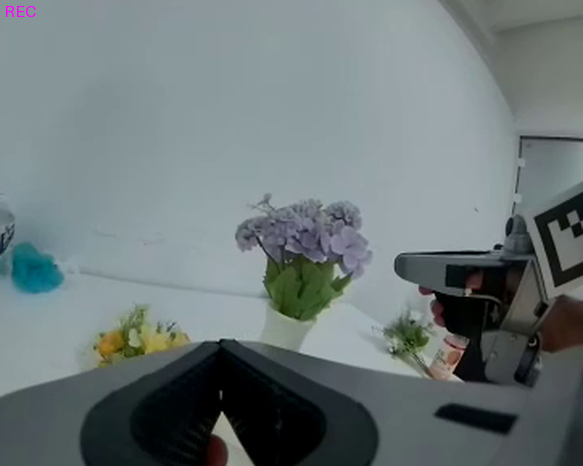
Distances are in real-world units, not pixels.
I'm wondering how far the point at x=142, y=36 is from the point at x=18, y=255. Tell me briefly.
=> approx 25.7 inches
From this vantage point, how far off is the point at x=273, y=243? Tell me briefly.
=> Roughly 9.8 inches.
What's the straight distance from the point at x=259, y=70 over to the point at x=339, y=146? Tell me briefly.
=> Close to 14.5 inches.
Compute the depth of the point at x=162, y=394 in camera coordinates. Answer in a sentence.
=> The point at x=162, y=394 sits about 2.4 inches away.
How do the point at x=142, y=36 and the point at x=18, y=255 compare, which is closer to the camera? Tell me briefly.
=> Going with the point at x=18, y=255.
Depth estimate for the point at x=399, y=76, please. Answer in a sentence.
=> The point at x=399, y=76 sits about 38.1 inches away.
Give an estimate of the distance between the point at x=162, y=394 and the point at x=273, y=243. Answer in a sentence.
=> That's roughly 7.6 inches.
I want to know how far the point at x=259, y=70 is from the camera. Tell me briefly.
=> Depth: 25.1 inches.
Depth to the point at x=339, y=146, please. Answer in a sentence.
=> I'd say 33.3 inches.
